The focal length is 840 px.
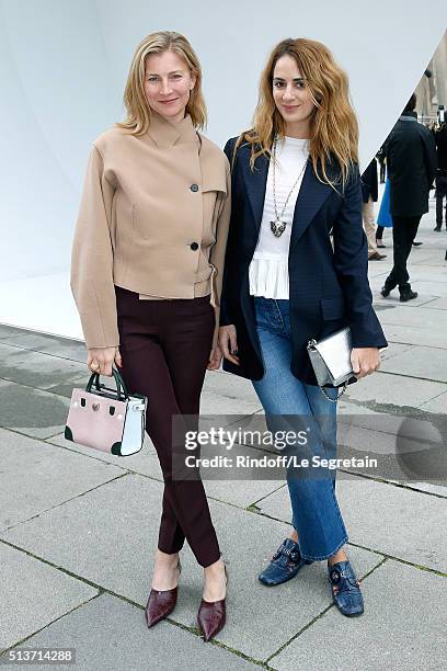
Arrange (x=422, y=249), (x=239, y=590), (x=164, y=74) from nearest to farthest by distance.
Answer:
(x=164, y=74) < (x=239, y=590) < (x=422, y=249)

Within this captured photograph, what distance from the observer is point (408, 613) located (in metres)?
2.89

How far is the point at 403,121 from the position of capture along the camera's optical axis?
8586 millimetres

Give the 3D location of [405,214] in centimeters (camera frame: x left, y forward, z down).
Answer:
(-179, 824, -119)

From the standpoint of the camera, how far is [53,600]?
10.1 feet

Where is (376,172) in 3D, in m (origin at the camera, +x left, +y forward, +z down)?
(-2.07, 11.37, -2.20)

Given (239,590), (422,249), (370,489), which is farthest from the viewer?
(422,249)

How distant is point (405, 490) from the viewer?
3889 millimetres

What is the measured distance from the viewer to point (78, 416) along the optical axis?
278cm

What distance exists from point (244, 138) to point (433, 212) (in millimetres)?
13581

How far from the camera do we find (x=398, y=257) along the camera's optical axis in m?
8.08

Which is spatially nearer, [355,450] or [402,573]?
[402,573]

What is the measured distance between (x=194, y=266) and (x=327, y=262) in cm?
45

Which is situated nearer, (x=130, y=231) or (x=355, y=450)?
(x=130, y=231)

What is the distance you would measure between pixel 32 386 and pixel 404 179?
4.34 meters

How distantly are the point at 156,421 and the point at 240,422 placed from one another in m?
2.22

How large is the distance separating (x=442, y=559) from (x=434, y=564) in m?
0.05

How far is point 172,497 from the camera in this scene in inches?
111

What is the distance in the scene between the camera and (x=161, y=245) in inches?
105

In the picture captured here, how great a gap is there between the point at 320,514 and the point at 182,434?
1.86 feet

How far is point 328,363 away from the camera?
277 centimetres

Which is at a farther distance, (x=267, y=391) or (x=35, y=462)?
(x=35, y=462)

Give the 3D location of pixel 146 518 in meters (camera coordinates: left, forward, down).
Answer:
(0.34, 3.71, 0.81)
